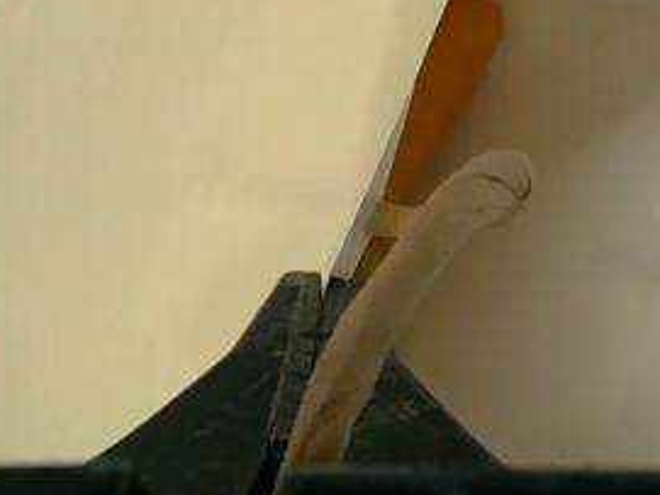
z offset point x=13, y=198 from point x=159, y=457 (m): 0.15
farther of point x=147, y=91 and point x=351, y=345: point x=147, y=91
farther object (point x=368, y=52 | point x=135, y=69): point x=135, y=69
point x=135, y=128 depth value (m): 0.21
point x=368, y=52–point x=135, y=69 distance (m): 0.06
